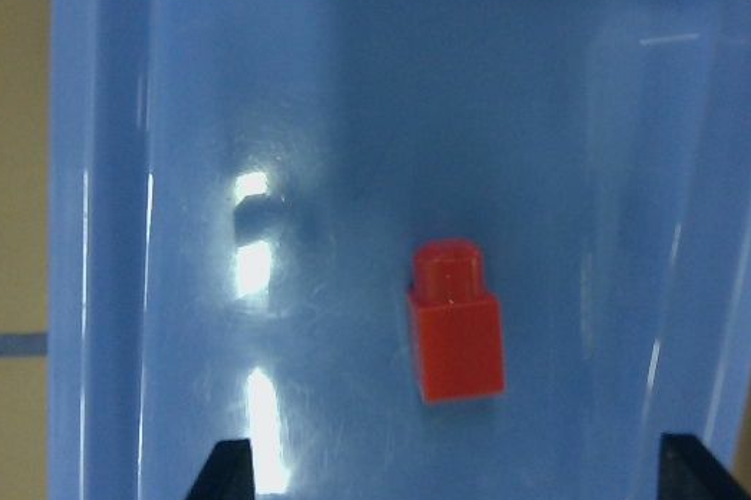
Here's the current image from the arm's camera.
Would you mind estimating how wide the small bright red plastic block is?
3.3 centimetres
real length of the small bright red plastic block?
6.3 centimetres
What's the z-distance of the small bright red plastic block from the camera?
25.6 centimetres
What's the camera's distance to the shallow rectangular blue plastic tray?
26.9 centimetres
